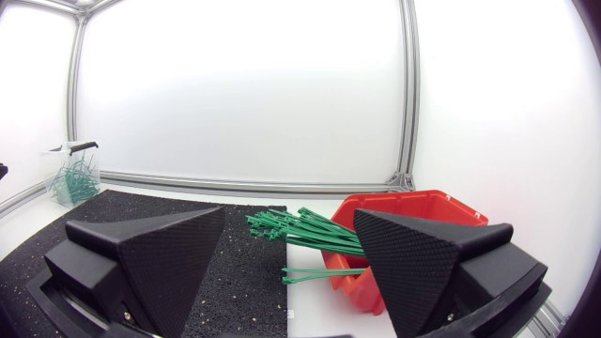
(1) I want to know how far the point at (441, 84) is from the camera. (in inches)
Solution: 17.0 inches
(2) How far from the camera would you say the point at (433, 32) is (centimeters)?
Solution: 41.8 centimeters
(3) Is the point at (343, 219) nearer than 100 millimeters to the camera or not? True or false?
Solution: false
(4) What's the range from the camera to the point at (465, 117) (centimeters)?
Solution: 35.8 centimeters
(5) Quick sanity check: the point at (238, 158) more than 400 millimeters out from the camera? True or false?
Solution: true
